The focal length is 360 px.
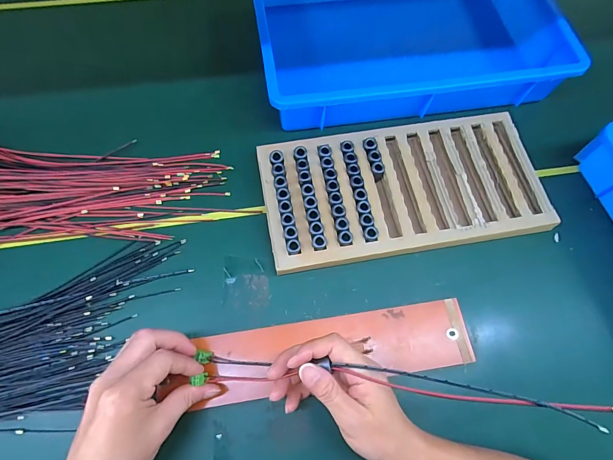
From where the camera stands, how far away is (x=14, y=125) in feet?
1.755

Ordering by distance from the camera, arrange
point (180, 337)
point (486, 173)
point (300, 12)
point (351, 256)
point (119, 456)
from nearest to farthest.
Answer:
point (119, 456)
point (180, 337)
point (351, 256)
point (486, 173)
point (300, 12)

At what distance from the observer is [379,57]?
564mm

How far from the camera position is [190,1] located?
25.79 inches

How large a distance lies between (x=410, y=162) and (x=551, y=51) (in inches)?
10.24

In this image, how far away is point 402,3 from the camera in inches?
24.54

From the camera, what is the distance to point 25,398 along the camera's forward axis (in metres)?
0.373

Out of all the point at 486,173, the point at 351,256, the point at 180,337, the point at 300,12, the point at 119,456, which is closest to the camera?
the point at 119,456

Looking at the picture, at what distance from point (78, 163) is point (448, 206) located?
1.630ft

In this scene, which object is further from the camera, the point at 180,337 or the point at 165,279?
the point at 165,279

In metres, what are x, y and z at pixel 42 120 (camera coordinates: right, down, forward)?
(-0.407, -0.169, 0.547)

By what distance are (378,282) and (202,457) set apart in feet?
0.875

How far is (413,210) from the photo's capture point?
0.461 metres

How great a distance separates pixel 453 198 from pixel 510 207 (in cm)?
7.0

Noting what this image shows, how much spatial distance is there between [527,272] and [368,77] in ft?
1.161

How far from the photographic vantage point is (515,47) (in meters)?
0.549

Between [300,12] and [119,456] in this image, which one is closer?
[119,456]

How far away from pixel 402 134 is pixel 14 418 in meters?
0.553

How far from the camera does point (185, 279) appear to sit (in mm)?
432

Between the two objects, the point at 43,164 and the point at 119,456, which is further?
the point at 43,164

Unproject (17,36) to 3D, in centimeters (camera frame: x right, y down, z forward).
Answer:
(-50.8, -34.1, 62.4)

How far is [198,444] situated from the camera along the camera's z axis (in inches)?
14.58

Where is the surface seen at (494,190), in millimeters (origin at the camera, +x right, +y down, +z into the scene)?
(246, -52, 465)
